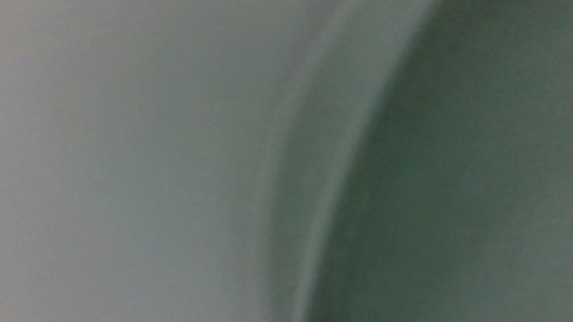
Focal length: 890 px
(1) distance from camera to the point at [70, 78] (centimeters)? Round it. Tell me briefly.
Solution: The camera sees the point at [70, 78] at a depth of 22 cm.
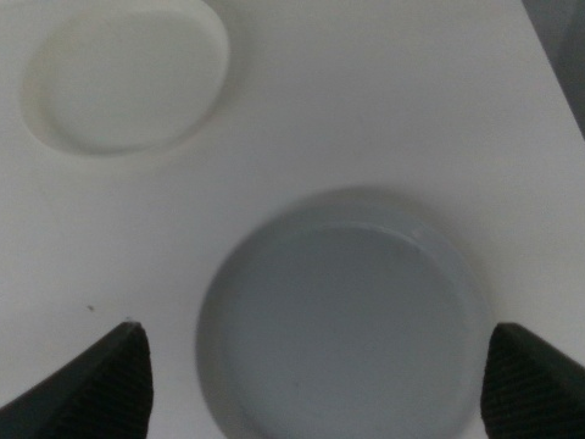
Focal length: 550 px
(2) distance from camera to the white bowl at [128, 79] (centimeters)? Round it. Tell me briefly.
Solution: The camera sees the white bowl at [128, 79] at a depth of 48 cm.
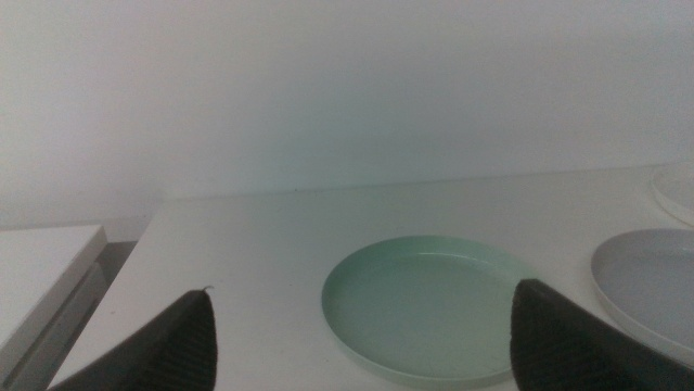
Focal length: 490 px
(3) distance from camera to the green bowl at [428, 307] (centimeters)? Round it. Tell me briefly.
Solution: The camera sees the green bowl at [428, 307] at a depth of 41 cm.
